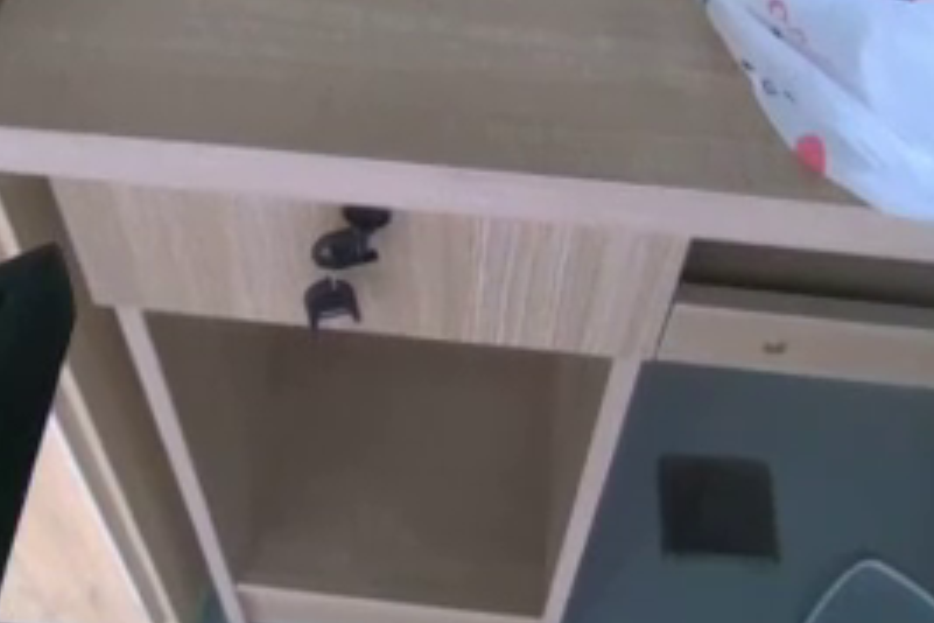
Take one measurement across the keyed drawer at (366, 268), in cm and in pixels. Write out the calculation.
Actual size ≈ 28.1 cm
Edge pixels: (76, 240), (664, 298)
Size in the image = √((664 - 76)² + (298 - 240)²) = 591 px
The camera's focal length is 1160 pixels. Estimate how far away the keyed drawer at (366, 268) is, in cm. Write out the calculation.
Depth = focal length · actual size / size in the image = 1160 · 28.1 / 591 = 55.2 cm
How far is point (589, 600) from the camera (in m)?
1.075
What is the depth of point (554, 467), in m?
0.940
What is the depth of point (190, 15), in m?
0.520
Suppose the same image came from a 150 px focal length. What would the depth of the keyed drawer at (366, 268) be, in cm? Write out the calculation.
Depth = focal length · actual size / size in the image = 150 · 28.1 / 591 = 7.1 cm
